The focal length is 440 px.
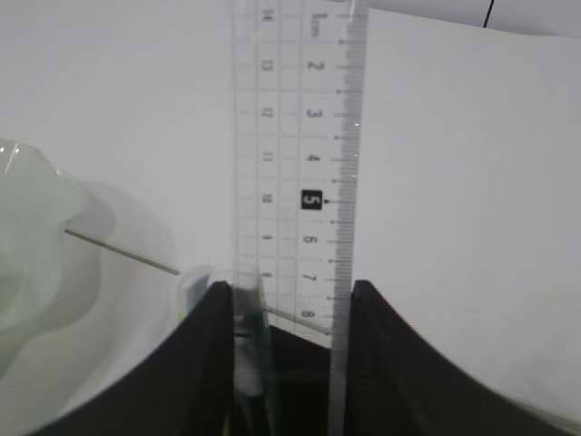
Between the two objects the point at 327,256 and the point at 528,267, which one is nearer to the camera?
the point at 327,256

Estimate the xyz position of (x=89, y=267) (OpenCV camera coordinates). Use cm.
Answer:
(-13.1, 4.3, 29.0)

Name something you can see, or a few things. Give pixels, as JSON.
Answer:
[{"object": "clear ruler", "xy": [295, 154]}]

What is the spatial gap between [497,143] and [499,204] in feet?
0.30

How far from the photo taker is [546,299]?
0.28 meters

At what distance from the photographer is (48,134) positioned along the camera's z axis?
0.40m

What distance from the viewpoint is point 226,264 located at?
0.29 m

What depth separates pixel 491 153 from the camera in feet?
1.32

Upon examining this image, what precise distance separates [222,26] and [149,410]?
620 millimetres

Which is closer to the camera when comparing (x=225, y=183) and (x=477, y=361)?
(x=477, y=361)

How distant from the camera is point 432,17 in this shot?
703mm

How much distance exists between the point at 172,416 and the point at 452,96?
0.48 metres

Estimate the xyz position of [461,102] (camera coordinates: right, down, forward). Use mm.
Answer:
(179, -104, 475)

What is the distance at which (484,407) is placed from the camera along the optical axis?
65mm

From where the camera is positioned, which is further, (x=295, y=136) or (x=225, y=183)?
(x=225, y=183)

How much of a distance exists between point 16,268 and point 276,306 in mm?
236

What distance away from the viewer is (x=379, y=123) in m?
0.44

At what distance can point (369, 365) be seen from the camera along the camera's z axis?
92 mm
